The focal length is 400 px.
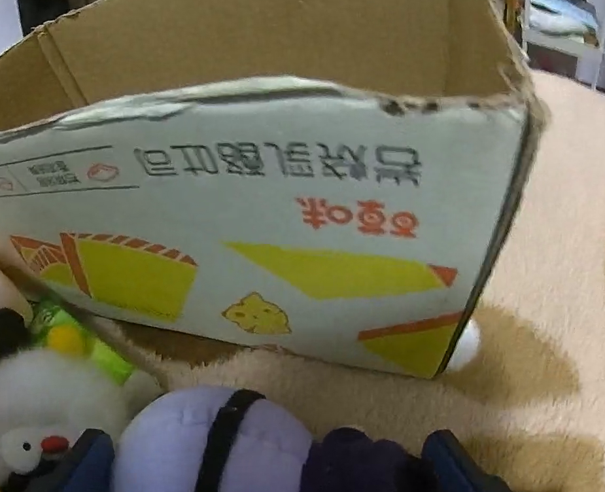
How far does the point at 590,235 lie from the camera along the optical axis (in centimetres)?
17.1

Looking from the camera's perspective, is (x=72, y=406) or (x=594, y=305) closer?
(x=72, y=406)

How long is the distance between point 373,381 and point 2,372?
0.440 ft

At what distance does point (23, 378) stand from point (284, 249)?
0.096 metres

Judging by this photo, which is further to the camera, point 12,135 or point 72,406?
point 72,406

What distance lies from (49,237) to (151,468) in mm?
84

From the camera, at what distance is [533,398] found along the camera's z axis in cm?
12.7

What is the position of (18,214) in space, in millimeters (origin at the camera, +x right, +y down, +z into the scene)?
(-91, -15, 108)

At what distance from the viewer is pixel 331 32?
18.4 cm

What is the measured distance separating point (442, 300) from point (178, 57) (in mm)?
199

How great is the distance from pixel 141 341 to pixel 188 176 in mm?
115

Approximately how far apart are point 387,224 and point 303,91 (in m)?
0.034

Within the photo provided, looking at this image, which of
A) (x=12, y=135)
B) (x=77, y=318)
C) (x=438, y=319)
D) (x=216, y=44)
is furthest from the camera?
(x=216, y=44)

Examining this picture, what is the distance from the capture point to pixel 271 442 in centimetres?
9.3

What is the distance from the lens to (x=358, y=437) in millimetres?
99

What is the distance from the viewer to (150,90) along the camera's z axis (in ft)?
0.772

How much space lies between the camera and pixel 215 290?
12.3cm

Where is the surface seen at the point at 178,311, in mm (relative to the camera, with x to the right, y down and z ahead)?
(-46, 23, 144)

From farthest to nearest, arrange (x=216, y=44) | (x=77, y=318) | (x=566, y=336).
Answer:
(x=216, y=44)
(x=77, y=318)
(x=566, y=336)

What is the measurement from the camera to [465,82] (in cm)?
13.5

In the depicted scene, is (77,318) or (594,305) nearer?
(594,305)

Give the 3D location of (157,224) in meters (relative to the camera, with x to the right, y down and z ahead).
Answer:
(-0.037, -0.006, 0.099)

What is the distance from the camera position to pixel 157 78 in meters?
0.226
